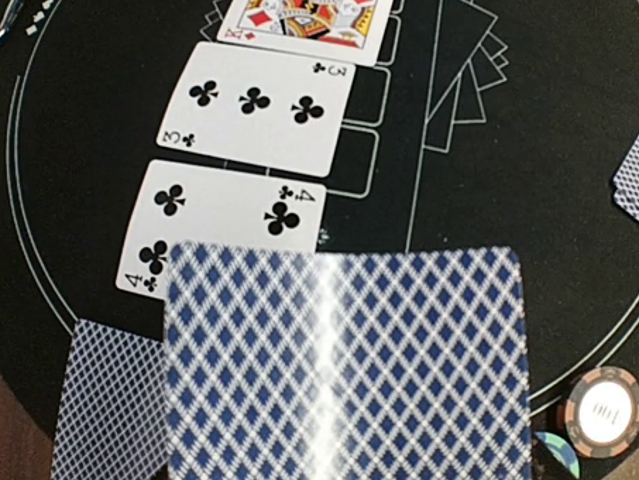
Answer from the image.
1. In this wrist-cam shot, is the face card at (289, 9) on the left or the right side of the fingers?
left
2. How much more must the gripper move forward for its fingers to be level with the face card at (289, 9)?
19.4 cm
3. Q: Based on the wrist camera image, which vertical direction must the end effector shift to point directly at the face card at (289, 9)?
up
